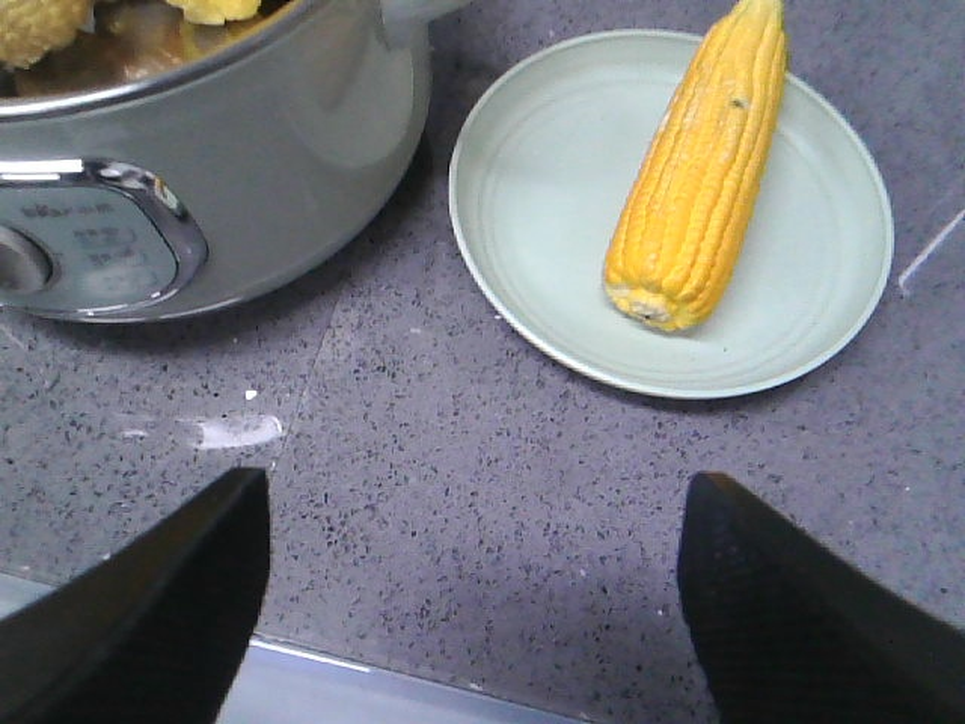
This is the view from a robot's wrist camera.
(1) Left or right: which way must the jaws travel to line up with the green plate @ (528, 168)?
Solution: Right.
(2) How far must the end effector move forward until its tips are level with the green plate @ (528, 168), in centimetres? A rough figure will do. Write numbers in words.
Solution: Twenty-six centimetres.
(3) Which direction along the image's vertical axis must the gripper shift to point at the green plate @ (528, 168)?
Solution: Up.
